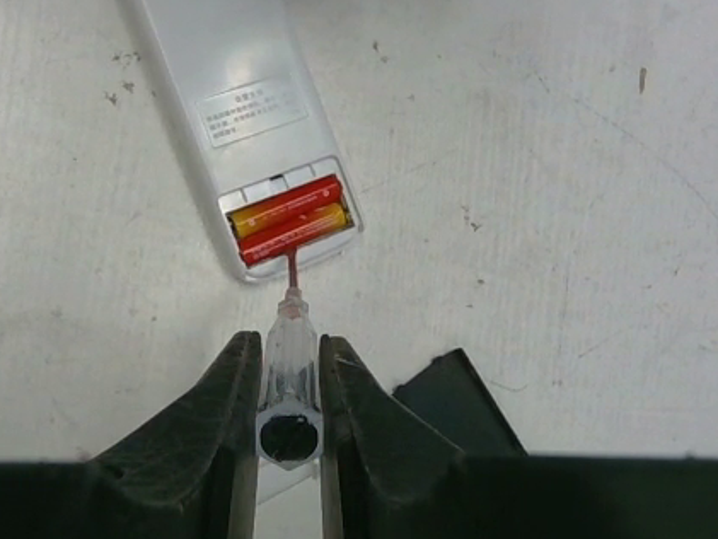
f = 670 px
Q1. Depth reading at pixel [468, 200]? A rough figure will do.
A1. 11 in

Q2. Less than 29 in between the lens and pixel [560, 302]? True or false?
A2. True

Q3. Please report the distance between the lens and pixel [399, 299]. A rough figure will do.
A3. 11 in

